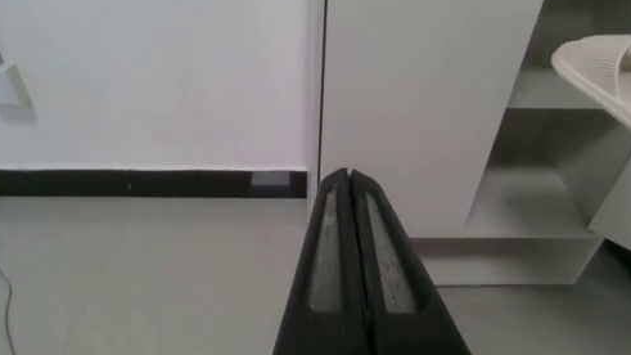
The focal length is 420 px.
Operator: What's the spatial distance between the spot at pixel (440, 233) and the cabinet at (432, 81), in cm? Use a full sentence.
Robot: The distance of the spot at pixel (440, 233) from the cabinet at (432, 81) is about 30.2 centimeters.
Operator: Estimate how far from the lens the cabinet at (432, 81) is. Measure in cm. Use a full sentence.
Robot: Relative to the camera, the cabinet at (432, 81) sits at a depth of 58.1 centimeters.
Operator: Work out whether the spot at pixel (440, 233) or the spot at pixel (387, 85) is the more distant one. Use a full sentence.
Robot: Of the spot at pixel (440, 233) and the spot at pixel (387, 85), the one with the larger depth is the spot at pixel (440, 233).
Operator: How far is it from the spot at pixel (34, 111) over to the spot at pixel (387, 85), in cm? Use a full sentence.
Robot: Measured in 3D, the distance from the spot at pixel (34, 111) to the spot at pixel (387, 85) is 74.4 centimeters.
